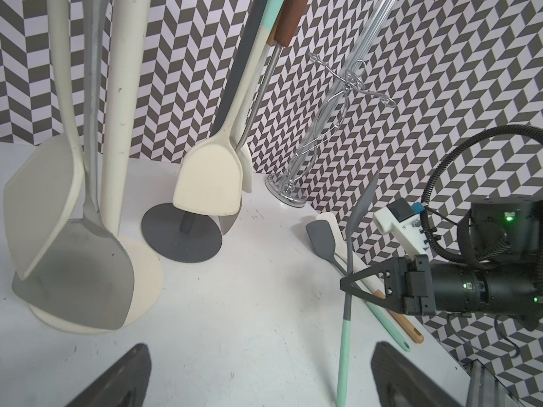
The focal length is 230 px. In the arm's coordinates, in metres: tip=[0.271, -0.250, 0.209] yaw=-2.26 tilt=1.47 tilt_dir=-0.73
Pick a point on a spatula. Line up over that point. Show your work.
Spatula: pixel (209, 182)
Going straight down, the gripper lands: below the image
Gap right in the image ≈ -0.035 m
Gap up in the image ≈ 0.230 m
Image right, in the arm's axes = (cos(yaw), sin(yaw)) = (cos(-2.26), sin(-2.26)) = (-0.636, -0.772)
Image up, in the arm's axes = (-sin(yaw), cos(yaw)) = (0.772, -0.636)
Move = gap right × image right + gap up × image up = -0.035 × (-0.636, -0.772) + 0.230 × (0.772, -0.636) = (0.200, -0.119) m
New position = tip + move = (0.271, -0.250) + (0.200, -0.119) = (0.471, -0.369) m
Distance to move = √(0.200² + (-0.119)²) = 0.233 m
Lined up to begin with (within 0.02 m)? 0.233 ≥ 0.02, so no
